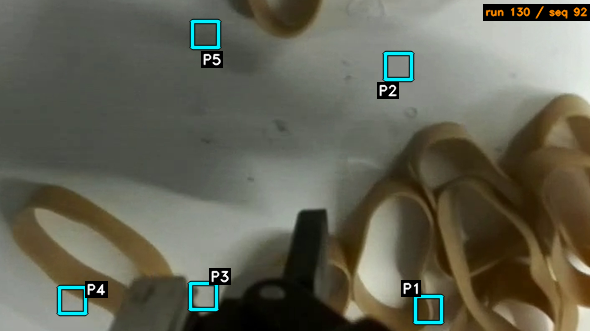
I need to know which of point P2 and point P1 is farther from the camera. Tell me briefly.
My answer is point P1.

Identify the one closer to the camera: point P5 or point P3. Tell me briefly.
Point P5 is nearer the lens.

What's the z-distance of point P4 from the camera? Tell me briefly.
Roughly 8.4 inches from the viewpoint.

